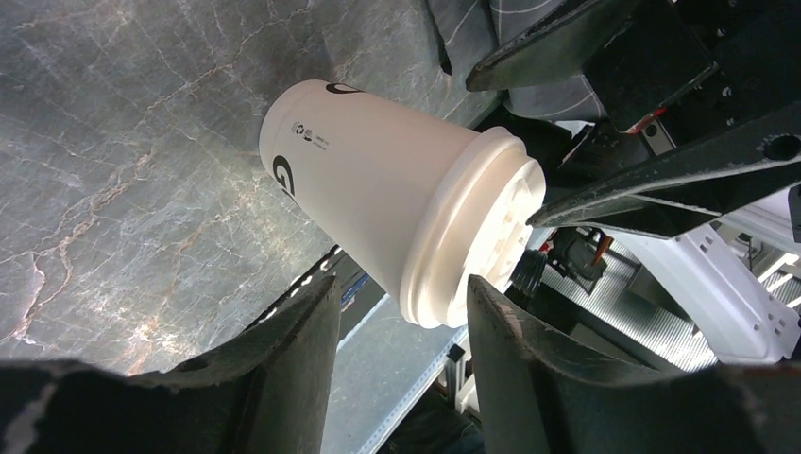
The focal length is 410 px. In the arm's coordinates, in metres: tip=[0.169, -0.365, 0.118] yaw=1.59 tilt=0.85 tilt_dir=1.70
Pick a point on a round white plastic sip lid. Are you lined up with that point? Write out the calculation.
Round white plastic sip lid: pixel (474, 232)
Going straight down, the gripper lands at: (401, 279)
Gap right in the image ≈ 0.018 m
Gap up in the image ≈ 0.021 m
Image right, in the arm's axes = (cos(yaw), sin(yaw)) = (cos(1.59), sin(1.59)) = (-0.019, 1.000)
Image up, in the arm's axes = (-sin(yaw), cos(yaw)) = (-1.000, -0.019)
Move = gap right × image right + gap up × image up = 0.018 × (-0.019, 1.000) + 0.021 × (-1.000, -0.019) = (-0.021, 0.018) m
New position = tip + move = (0.169, -0.365) + (-0.021, 0.018) = (0.148, -0.347) m
Distance to move = √((-0.021)² + 0.018²) = 0.028 m
Lined up (within 0.02 m)? 0.028 ≥ 0.02, so no
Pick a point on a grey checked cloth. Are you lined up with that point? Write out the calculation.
Grey checked cloth: pixel (479, 24)
Going straight down, the gripper lands at: (401, 279)
Gap right in the image ≈ 0.186 m
Gap up in the image ≈ 0.017 m
Image right, in the arm's axes = (cos(yaw), sin(yaw)) = (cos(1.59), sin(1.59)) = (-0.019, 1.000)
Image up, in the arm's axes = (-sin(yaw), cos(yaw)) = (-1.000, -0.019)
Move = gap right × image right + gap up × image up = 0.186 × (-0.019, 1.000) + 0.017 × (-1.000, -0.019) = (-0.021, 0.186) m
New position = tip + move = (0.169, -0.365) + (-0.021, 0.186) = (0.148, -0.179) m
Distance to move = √((-0.021)² + 0.186²) = 0.187 m
Lined up (within 0.02 m)? 0.187 ≥ 0.02, so no
